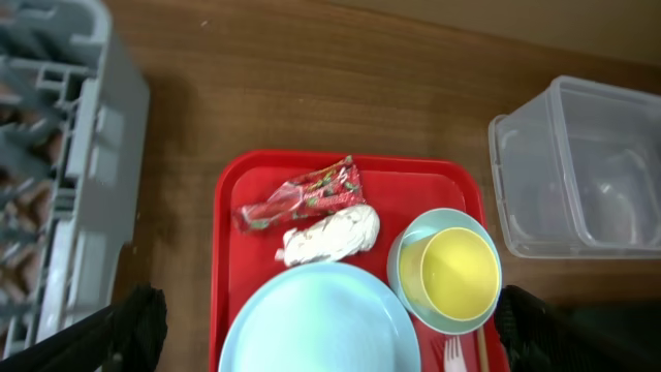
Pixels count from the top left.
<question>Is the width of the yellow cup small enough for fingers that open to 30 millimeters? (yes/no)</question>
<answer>no</answer>
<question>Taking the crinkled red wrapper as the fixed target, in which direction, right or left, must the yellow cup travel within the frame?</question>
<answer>left</answer>
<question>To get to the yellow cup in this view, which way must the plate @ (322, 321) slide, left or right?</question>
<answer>right</answer>
